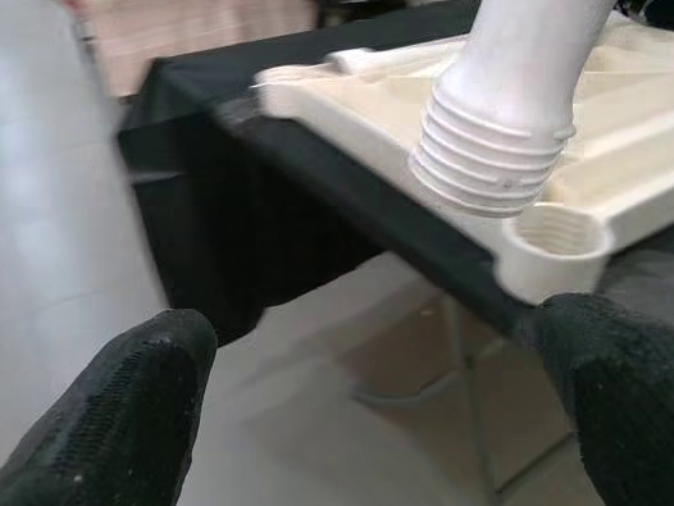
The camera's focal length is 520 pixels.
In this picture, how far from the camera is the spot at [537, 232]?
0.329 metres.
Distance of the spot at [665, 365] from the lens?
0.068 metres.
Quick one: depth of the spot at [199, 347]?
0.092 metres.
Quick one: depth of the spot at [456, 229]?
0.402 metres.
